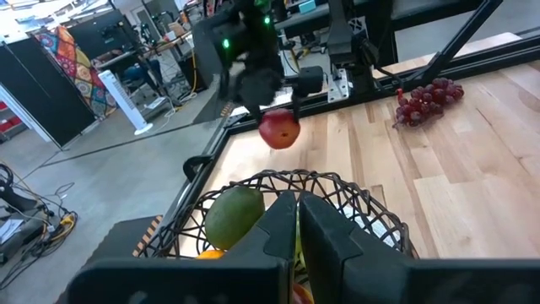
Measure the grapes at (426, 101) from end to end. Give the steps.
Physical size ≈ 13.8 cm
Endpoints: (396, 115), (462, 87)
Size in the image = √((462 − 396)² + (115 − 87)²) = 72 px
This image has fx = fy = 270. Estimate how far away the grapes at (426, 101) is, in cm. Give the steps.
Distance from the camera = focal length × physical size / size in the image = 270 × 13.8 / 72 = 51.8 cm
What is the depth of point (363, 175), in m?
0.446
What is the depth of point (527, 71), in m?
0.508
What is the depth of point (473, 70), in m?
0.554
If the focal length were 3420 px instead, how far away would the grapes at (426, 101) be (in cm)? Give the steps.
Distance from the camera = focal length × physical size / size in the image = 3420 × 13.8 / 72 = 655.5 cm
